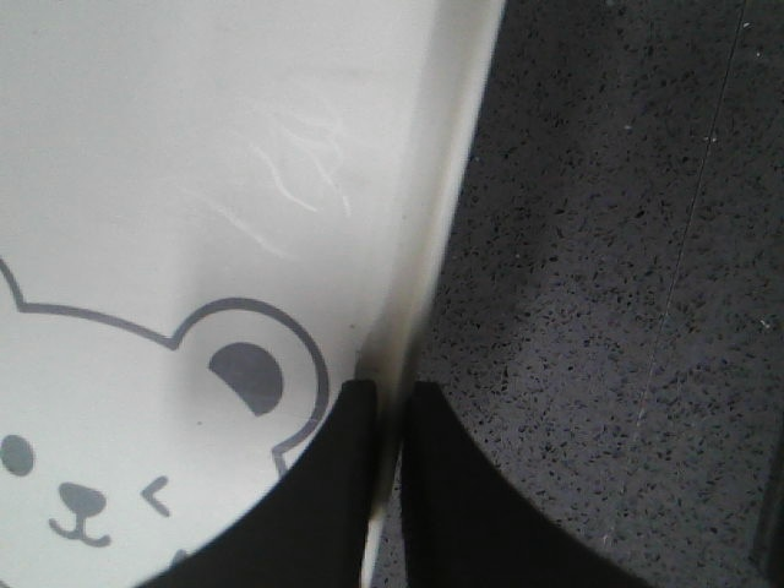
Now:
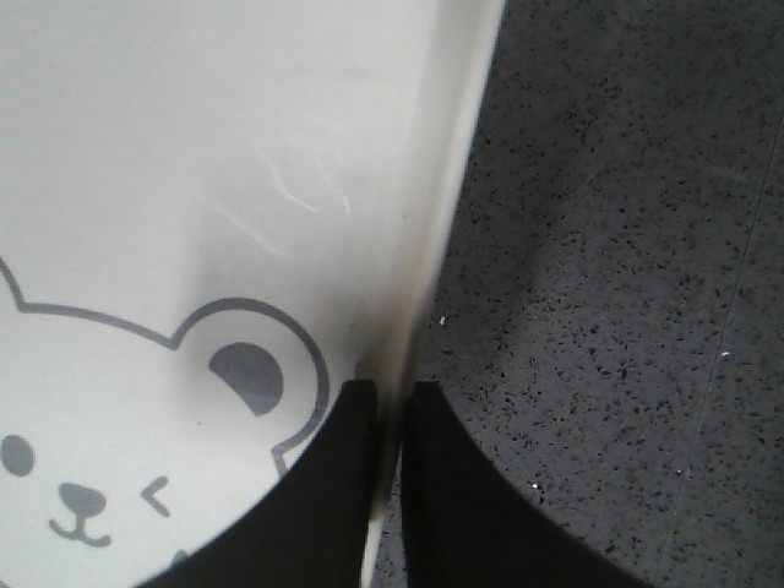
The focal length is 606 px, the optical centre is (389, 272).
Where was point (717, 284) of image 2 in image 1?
out of view
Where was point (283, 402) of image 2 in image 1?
moved
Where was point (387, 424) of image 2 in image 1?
on the gripper
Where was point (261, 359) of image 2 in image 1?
moved
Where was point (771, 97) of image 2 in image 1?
out of view
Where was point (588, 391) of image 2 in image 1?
[615, 81]
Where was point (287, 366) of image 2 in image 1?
moved
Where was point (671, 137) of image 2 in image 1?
out of view
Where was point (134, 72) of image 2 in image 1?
out of view
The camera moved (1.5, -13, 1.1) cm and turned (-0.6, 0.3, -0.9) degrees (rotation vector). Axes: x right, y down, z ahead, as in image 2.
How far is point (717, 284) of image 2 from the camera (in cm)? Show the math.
Match in image 1: out of view, so can't triangulate
Estimated depth ≈ 24.4 cm
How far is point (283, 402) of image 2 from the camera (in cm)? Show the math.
Match in image 1: it moved, so can't triangulate
Estimated depth ≈ 13.3 cm
